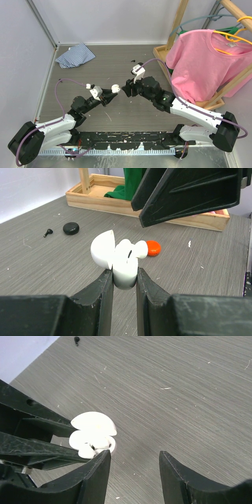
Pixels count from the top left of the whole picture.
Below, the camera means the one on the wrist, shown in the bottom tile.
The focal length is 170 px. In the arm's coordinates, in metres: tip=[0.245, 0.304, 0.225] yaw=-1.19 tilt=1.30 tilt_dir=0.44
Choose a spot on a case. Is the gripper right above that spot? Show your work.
Case: at (92, 435)
Spot straight below the gripper: (157, 485)
Offset right in the image: about -0.044 m
Offset up in the image: about 0.024 m
Image right, in the arm's axes = (cos(yaw), sin(yaw)) = (cos(-1.19), sin(-1.19)) = (0.372, -0.928)
Image up, in the arm's axes = (-sin(yaw), cos(yaw)) = (0.928, 0.372)
Move = offset right * image right + offset up * image up = -0.044 * (0.372, -0.928) + 0.024 * (0.928, 0.372) = (0.006, 0.050) m
Goal = tip + move = (0.245, 0.304) + (0.006, 0.050) = (0.251, 0.354) m
Distance to move = sqrt(0.006^2 + 0.050^2) = 0.050 m
Lined up (within 0.02 m)? 0.050 >= 0.02, so no
